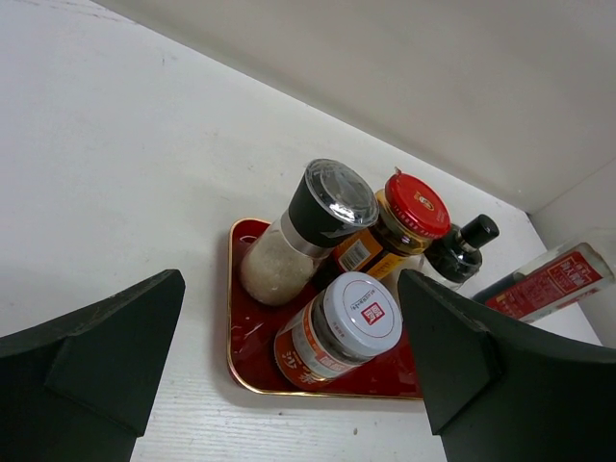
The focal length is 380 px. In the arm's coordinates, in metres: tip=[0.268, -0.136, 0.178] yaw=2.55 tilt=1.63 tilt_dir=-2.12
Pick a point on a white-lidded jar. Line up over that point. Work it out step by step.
White-lidded jar: at (349, 324)
Spot straight below the gripper: (168, 407)
Offset right in the picture ≈ 0.084 m
Offset up in the picture ≈ 0.038 m
Picture right, in the arm's axes = (cos(yaw), sin(yaw)) = (cos(2.55), sin(2.55)) = (-0.830, 0.558)
Picture up, in the arm's axes = (-sin(yaw), cos(yaw)) = (-0.558, -0.830)
Move = offset right × picture right + offset up × picture up = 0.084 × (-0.830, 0.558) + 0.038 × (-0.558, -0.830) = (-0.091, 0.015) m
Goal = tip + move = (0.268, -0.136) + (-0.091, 0.015) = (0.177, -0.121) m
Distance to move = √((-0.091)² + 0.015²) = 0.092 m
Lined up already (within 0.02 m)? 0.092 ≥ 0.02, so no
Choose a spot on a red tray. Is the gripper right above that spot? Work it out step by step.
Red tray: at (388, 377)
Spot straight below the gripper: (168, 407)
Offset right in the picture ≈ 0.196 m
Offset up in the picture ≈ 0.060 m
Picture right, in the arm's axes = (cos(yaw), sin(yaw)) = (cos(2.55), sin(2.55)) = (-0.830, 0.558)
Picture up, in the arm's axes = (-sin(yaw), cos(yaw)) = (-0.558, -0.830)
Move = offset right × picture right + offset up × picture up = 0.196 × (-0.830, 0.558) + 0.060 × (-0.558, -0.830) = (-0.196, 0.060) m
Goal = tip + move = (0.268, -0.136) + (-0.196, 0.060) = (0.072, -0.076) m
Distance to move = √((-0.196)² + 0.060²) = 0.205 m
Lined up (within 0.02 m)? 0.205 ≥ 0.02, so no
